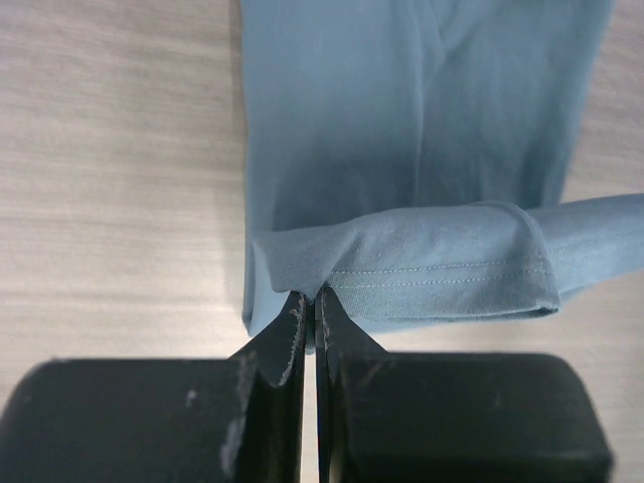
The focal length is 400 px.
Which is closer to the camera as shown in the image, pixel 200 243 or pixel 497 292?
pixel 497 292

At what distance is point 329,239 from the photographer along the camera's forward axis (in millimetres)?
147

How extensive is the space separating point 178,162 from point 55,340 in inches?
5.40

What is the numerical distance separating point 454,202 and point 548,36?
0.119 m

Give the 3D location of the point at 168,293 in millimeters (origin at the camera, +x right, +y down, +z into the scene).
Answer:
(-98, 31, 250)

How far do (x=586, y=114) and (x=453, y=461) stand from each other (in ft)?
1.050

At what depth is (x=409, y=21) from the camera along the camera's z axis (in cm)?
22.4

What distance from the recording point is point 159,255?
0.240 m

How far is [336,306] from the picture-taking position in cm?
12.1

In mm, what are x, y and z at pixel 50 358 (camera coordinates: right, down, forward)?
(-172, 72, 246)

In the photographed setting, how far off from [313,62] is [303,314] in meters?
0.162

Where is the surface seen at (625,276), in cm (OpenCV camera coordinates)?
(26.2, 2.8, 33.8)

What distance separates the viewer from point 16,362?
24.2 cm

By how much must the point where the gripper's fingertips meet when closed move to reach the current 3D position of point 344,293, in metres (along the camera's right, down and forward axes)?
(0.012, 0.001, 0.006)

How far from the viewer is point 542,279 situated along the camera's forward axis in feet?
0.506

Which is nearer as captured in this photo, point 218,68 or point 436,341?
point 218,68

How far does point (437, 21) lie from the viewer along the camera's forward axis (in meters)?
0.229

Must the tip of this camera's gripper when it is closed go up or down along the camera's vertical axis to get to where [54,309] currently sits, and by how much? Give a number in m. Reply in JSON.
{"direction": "down", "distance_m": 0.022}

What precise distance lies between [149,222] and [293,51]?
5.04 inches

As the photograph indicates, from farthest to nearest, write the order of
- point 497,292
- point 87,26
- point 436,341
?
point 436,341
point 87,26
point 497,292

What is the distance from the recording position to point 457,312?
0.518ft

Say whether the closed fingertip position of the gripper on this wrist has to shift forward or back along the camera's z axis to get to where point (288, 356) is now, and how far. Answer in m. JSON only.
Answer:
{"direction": "back", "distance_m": 0.067}

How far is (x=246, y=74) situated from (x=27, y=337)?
0.205m

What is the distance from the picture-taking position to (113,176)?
8.62 inches

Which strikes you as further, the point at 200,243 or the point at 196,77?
the point at 200,243

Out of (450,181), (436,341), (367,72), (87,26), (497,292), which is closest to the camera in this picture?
(497,292)

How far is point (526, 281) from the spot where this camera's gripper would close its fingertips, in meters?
0.084
